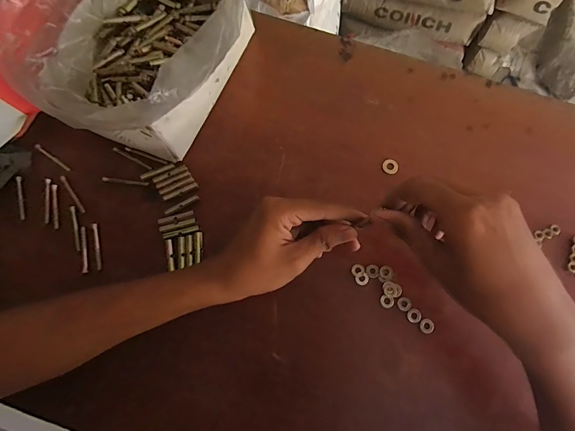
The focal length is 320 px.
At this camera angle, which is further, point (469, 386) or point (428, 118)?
point (428, 118)

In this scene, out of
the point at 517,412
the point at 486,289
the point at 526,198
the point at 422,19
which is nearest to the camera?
the point at 486,289

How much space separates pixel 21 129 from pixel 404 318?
43.6 cm

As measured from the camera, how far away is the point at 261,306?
1.038ft

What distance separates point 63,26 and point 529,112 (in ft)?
1.66

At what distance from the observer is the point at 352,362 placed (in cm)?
31.1

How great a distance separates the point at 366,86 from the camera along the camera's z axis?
1.240ft

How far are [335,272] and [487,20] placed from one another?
98.6 cm

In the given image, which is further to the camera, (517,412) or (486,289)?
(517,412)

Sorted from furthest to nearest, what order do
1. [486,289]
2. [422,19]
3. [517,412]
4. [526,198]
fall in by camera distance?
[422,19] → [526,198] → [517,412] → [486,289]

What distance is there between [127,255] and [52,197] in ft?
0.34

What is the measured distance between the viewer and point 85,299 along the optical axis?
295 millimetres

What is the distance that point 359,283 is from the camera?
319mm

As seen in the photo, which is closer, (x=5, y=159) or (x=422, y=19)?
(x=5, y=159)

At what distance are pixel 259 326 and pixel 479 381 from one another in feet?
0.71

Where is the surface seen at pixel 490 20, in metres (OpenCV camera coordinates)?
(0.588, -0.563, 0.871)

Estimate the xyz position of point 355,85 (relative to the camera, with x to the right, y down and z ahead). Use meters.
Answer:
(0.083, -0.156, 0.380)

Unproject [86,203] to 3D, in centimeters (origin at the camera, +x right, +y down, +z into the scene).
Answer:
(-20.3, -1.2, 35.3)

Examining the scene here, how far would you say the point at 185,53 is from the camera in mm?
295

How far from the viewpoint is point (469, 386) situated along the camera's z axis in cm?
29.1

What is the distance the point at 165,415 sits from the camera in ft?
0.94

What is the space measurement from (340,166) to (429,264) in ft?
0.54

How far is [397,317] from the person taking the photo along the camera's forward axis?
30.9 centimetres
